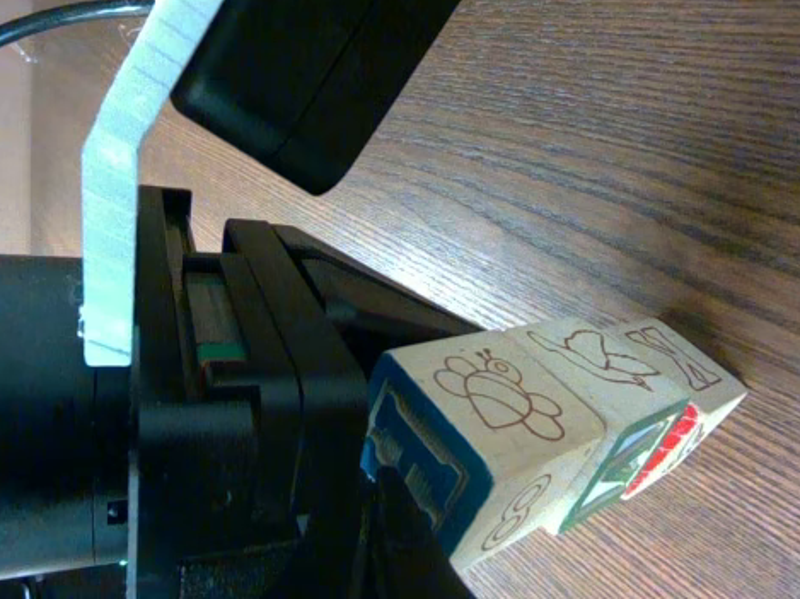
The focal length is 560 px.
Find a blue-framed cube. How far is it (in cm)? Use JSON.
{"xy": [476, 446], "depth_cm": 8.1}
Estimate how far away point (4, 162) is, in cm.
73.8
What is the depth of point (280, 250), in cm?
11.5
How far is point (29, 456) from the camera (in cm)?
8.1
